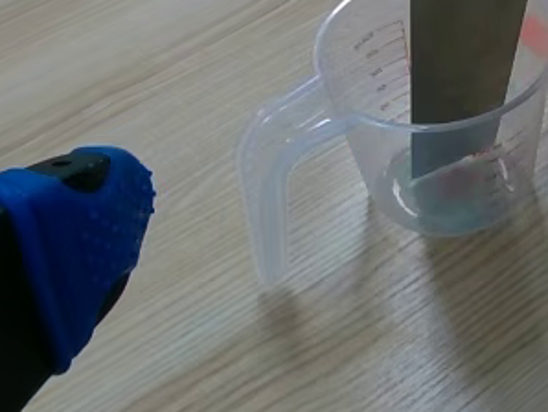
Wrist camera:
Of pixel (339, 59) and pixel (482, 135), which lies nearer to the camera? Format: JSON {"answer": "pixel (482, 135)"}
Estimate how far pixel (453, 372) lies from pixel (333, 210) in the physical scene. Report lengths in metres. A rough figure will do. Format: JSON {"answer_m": 0.10}
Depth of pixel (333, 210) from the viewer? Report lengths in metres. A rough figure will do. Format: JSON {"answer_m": 0.34}
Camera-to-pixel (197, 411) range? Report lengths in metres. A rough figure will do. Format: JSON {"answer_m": 0.30}
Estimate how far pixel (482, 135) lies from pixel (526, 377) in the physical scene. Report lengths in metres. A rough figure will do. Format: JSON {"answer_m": 0.10}
